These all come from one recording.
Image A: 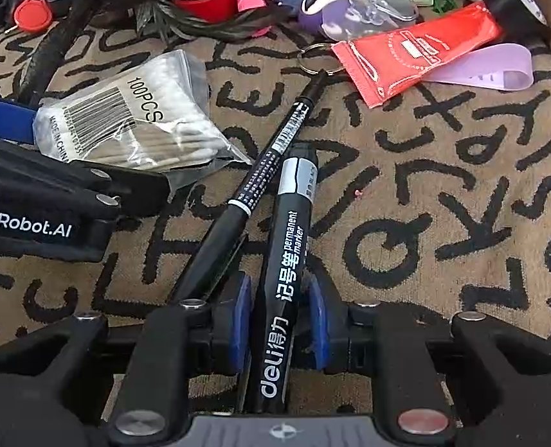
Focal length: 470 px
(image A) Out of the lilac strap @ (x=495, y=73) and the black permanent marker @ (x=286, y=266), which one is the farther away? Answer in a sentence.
I think the lilac strap.
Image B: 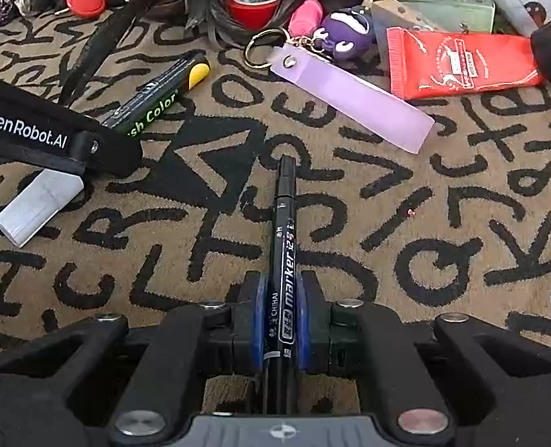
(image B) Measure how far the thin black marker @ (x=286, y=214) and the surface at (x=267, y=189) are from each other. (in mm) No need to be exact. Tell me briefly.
Somewhere around 24 mm.
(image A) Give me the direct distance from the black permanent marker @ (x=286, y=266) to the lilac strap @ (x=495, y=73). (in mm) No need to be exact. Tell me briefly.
~155 mm
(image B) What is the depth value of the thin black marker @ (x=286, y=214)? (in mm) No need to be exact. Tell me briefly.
About 183 mm.
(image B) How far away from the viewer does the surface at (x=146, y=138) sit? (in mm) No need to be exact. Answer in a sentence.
The depth is 228 mm.
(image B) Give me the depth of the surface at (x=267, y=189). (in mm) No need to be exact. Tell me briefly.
Depth: 204 mm.
